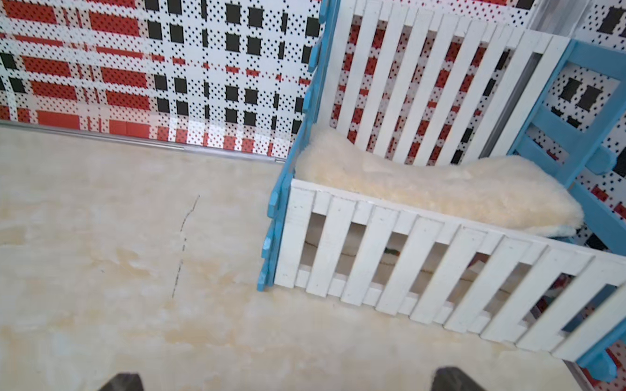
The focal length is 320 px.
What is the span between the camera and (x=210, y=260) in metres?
0.31

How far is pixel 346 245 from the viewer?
279mm

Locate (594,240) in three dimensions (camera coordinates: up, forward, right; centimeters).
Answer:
(-4.3, 33.4, 27.2)

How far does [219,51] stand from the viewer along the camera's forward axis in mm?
458

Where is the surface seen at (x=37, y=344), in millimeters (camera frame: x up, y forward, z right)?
(-102, 205, -202)

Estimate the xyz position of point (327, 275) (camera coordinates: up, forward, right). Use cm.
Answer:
(-6.8, 28.2, 1.1)

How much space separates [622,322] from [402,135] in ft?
0.98

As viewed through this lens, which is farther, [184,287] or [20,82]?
[20,82]

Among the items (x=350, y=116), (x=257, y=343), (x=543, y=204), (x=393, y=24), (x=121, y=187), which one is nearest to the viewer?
(x=257, y=343)

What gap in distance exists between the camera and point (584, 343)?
0.949ft

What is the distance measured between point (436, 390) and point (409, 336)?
0.20 m

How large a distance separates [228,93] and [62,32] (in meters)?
0.24

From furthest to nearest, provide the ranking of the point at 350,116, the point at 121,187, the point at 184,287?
the point at 350,116, the point at 121,187, the point at 184,287

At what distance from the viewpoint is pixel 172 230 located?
1.085ft

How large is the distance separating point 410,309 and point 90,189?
38.1 centimetres

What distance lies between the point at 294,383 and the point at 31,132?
513 mm

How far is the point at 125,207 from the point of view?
1.135ft

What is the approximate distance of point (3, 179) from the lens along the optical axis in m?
0.34

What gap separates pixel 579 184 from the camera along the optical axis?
0.37 m

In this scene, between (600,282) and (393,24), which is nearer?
(600,282)

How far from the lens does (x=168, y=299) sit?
0.851 ft

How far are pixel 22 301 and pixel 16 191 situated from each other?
0.563 feet

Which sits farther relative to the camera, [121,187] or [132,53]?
[132,53]
